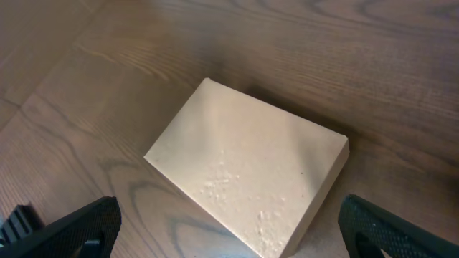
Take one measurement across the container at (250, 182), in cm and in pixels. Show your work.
Real size ≈ 13.3 cm
Edges: (212, 216), (274, 107)
Apparent size = √((274 - 212)² + (216 - 107)²) = 125 px
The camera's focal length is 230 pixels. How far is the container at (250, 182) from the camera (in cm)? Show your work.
Depth = focal length · real size / apparent size = 230 · 13.3 / 125 = 24.5 cm
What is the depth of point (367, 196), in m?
0.28
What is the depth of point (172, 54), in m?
0.54
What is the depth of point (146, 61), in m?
0.57
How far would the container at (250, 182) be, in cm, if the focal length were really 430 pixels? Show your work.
Depth = focal length · real size / apparent size = 430 · 13.3 / 125 = 45.8 cm
